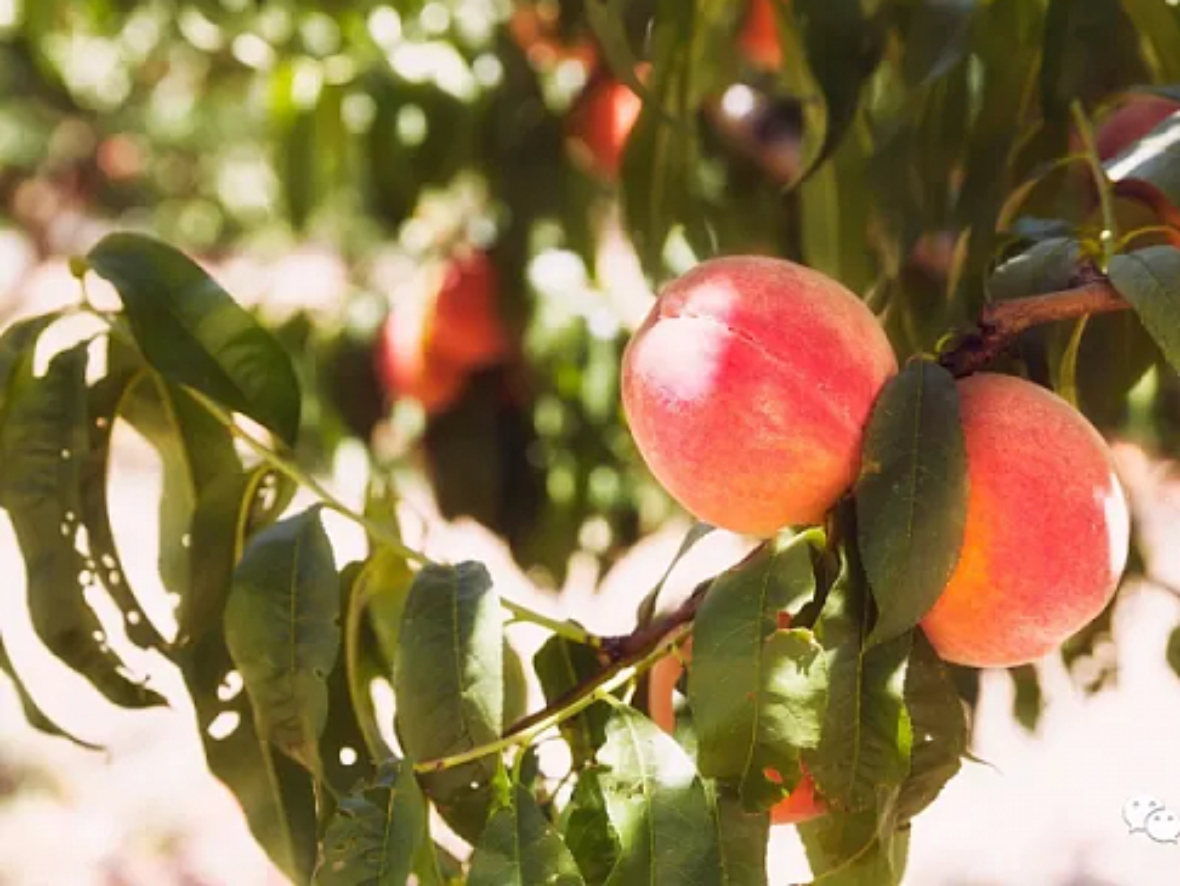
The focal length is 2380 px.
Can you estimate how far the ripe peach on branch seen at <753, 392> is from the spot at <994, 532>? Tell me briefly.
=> Best guess: 6.8 centimeters.
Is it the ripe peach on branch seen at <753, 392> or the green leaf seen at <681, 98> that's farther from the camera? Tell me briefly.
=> The green leaf, I'd say.
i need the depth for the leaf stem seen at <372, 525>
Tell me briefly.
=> 64.8 centimeters from the camera.
